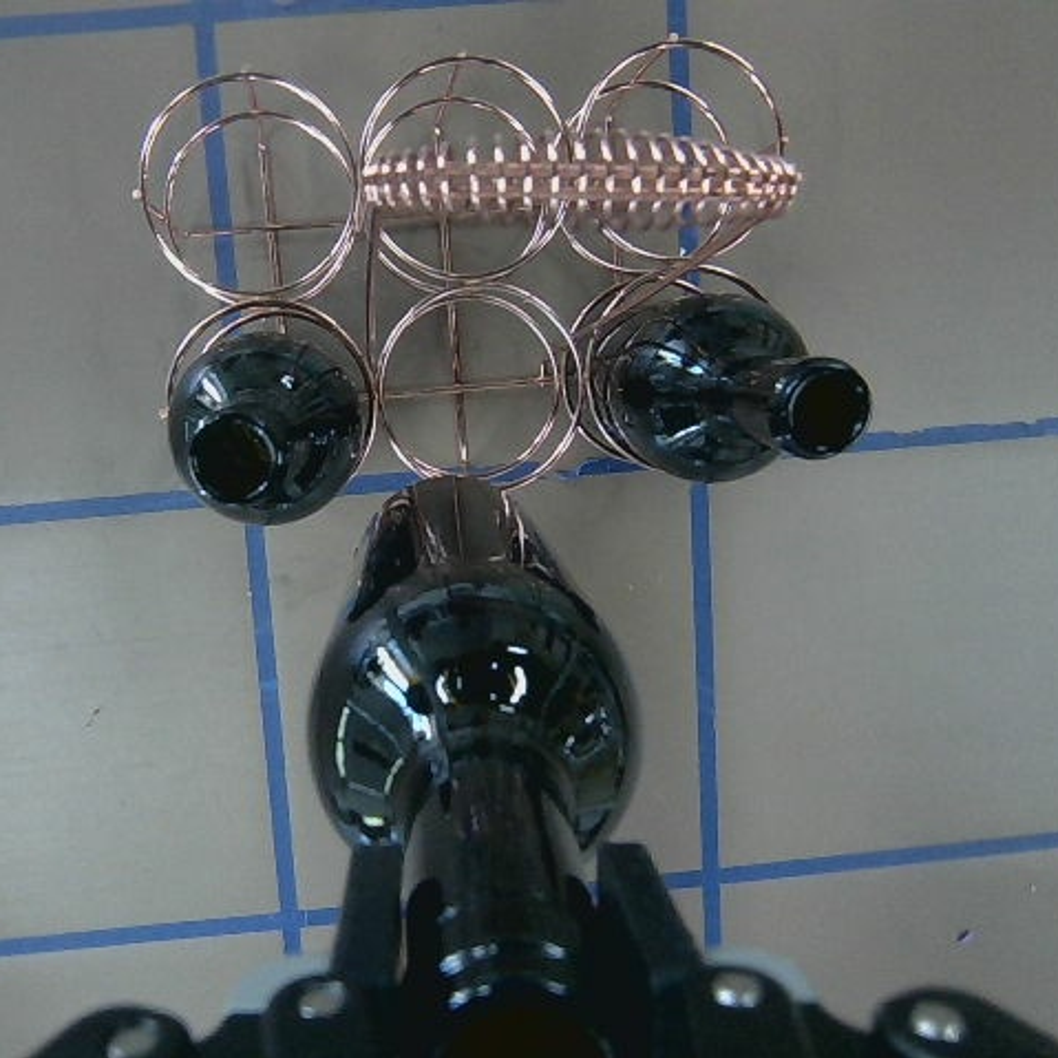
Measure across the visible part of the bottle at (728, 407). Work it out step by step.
Real size ≈ 6.8 cm
Edges: (728, 294), (728, 478)
Size in pixels = 478 − 294 = 184 px
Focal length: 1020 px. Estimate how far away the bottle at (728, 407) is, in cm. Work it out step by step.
Distance from the camera = focal length × real size / size in pixels = 1020 × 6.8 / 184 = 37.7 cm
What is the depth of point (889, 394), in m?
0.552
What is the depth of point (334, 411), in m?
0.360
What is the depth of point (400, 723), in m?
0.198
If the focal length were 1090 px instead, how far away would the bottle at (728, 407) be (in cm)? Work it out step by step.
Distance from the camera = focal length × real size / size in pixels = 1090 × 6.8 / 184 = 40.3 cm
